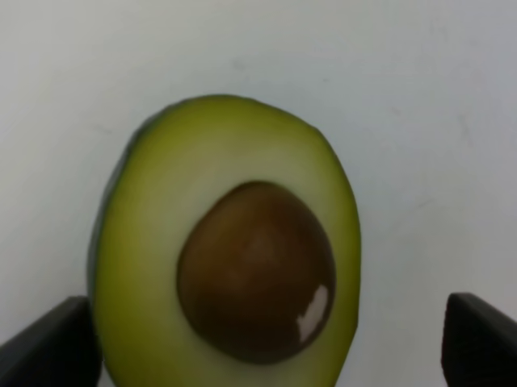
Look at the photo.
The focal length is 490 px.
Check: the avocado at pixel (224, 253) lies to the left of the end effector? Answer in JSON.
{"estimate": true}

